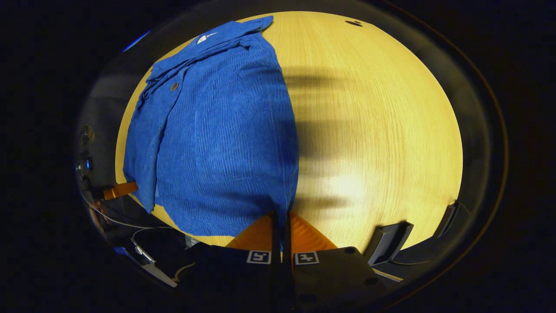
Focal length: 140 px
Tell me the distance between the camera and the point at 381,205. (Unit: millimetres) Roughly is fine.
114 millimetres
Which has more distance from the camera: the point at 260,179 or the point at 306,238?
the point at 260,179
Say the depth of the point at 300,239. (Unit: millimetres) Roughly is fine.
88 millimetres
